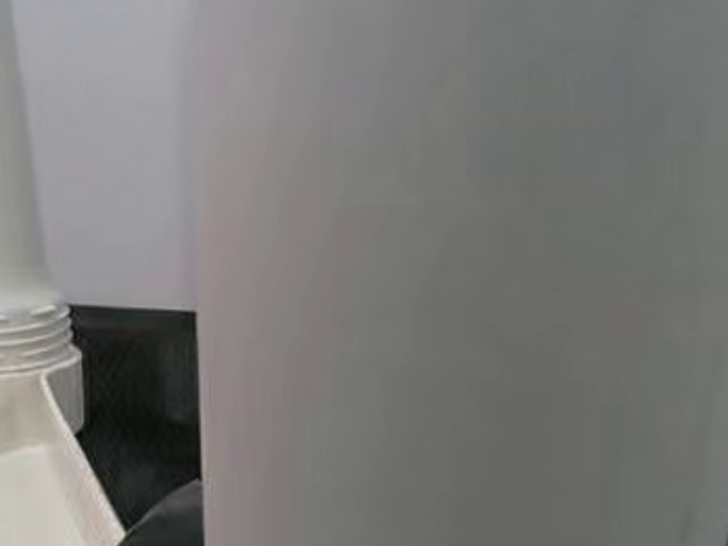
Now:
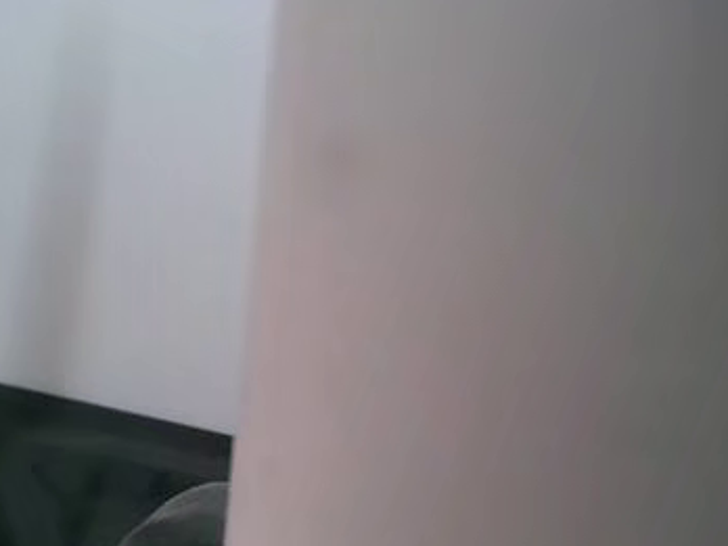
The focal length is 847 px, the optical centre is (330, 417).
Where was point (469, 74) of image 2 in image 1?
out of view
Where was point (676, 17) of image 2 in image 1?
out of view
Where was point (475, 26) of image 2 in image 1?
out of view
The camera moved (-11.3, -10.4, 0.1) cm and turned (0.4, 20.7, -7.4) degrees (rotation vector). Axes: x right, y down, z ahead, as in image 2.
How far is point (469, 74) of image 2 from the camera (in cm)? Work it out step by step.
Same point in image 1: out of view, so can't triangulate
Estimated depth ≈ 5.3 cm
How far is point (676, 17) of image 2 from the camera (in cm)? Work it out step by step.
Same point in image 1: out of view, so can't triangulate
Estimated depth ≈ 4.8 cm
